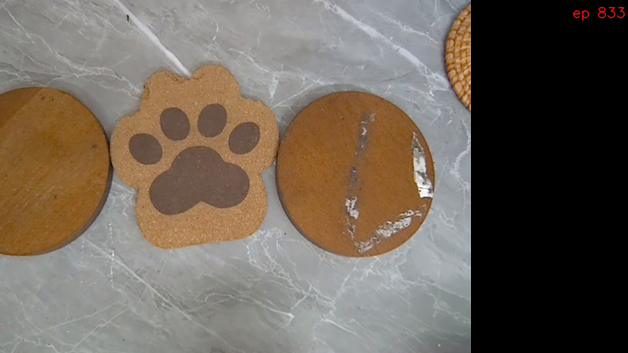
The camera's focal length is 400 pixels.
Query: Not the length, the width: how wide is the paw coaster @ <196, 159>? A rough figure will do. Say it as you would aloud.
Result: eleven centimetres
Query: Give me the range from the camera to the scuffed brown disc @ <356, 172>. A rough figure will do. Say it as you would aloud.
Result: twenty-seven centimetres
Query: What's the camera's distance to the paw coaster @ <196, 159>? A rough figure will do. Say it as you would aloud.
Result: twenty-eight centimetres
